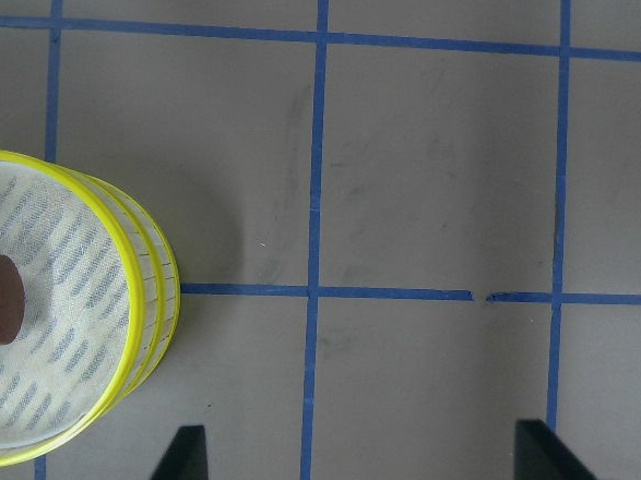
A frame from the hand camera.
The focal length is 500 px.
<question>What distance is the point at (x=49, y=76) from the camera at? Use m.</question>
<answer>0.457</answer>
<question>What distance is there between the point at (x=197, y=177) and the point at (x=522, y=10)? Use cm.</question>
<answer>34.6</answer>
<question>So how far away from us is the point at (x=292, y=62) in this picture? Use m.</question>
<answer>0.469</answer>
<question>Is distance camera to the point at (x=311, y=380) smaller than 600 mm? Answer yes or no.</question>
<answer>yes</answer>
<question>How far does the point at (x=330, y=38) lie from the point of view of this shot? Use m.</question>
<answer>0.470</answer>
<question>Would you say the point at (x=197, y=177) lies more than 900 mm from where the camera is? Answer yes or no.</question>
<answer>no</answer>
